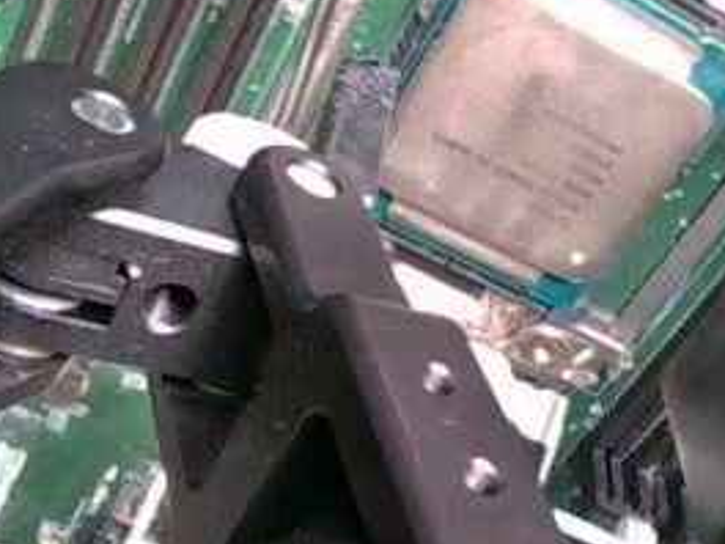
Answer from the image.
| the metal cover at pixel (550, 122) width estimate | 43mm |
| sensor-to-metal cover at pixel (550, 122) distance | 164mm |
